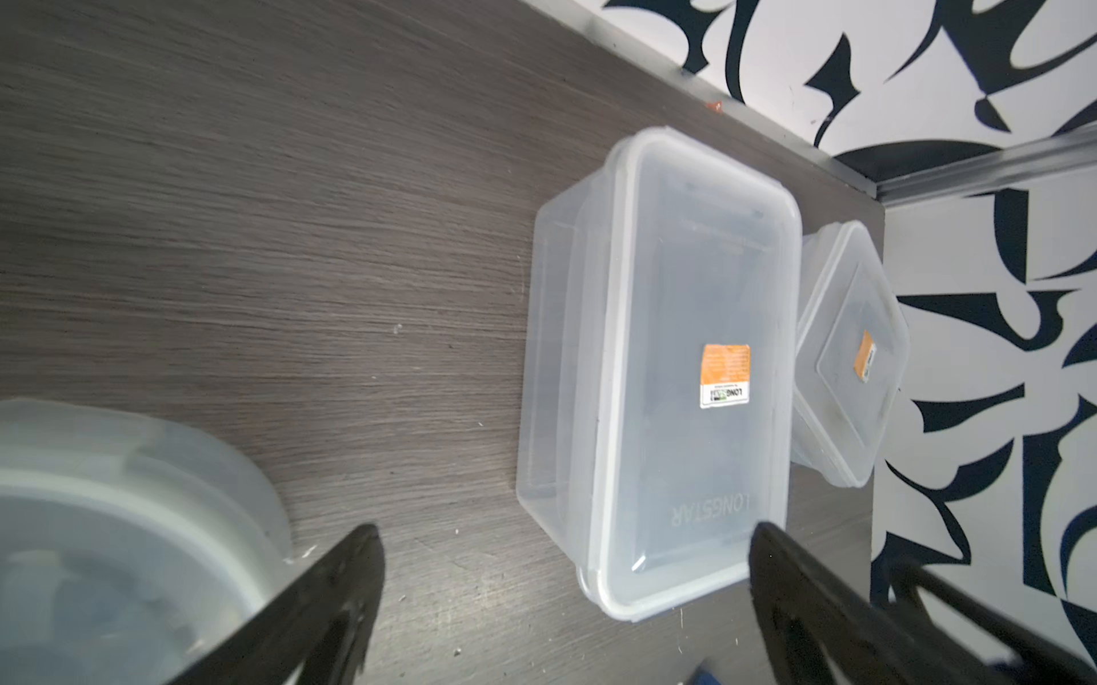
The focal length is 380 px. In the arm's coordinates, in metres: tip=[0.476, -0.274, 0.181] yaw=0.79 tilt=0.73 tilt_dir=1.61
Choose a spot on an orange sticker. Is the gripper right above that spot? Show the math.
Orange sticker: pixel (725, 360)
Going straight down, the gripper lands at: (421, 430)
Offset right in the picture ~ 0.129 m
Offset up in the picture ~ 0.039 m
Picture right, in the arm's axes = (cos(yaw), sin(yaw)) = (cos(0.79), sin(0.79)) = (0.704, 0.710)
Picture up, in the arm's axes = (-sin(yaw), cos(yaw)) = (-0.710, 0.704)
Move = offset right * picture right + offset up * picture up = 0.129 * (0.704, 0.710) + 0.039 * (-0.710, 0.704) = (0.063, 0.119) m
New position = tip + move = (0.476, -0.274) + (0.063, 0.119) = (0.539, -0.155) m
Distance to move = sqrt(0.063**2 + 0.119**2) = 0.135 m
Lined up (within 0.02 m)? 0.135 >= 0.02, so no
